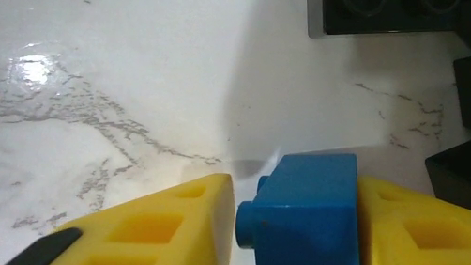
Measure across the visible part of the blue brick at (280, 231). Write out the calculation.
True size ≈ 2.4 cm
Endpoints: (235, 233), (357, 228)
Size in pixels = √((357 − 235)² + (233 − 228)²) = 122 px
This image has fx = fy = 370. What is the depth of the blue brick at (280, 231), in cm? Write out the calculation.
Distance from the camera = focal length × true size / size in pixels = 370 × 2.4 / 122 = 7.3 cm
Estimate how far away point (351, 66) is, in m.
0.10
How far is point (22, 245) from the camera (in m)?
0.09
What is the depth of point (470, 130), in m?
0.10
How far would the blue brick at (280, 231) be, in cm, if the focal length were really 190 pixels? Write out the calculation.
Distance from the camera = focal length × true size / size in pixels = 190 × 2.4 / 122 = 3.7 cm
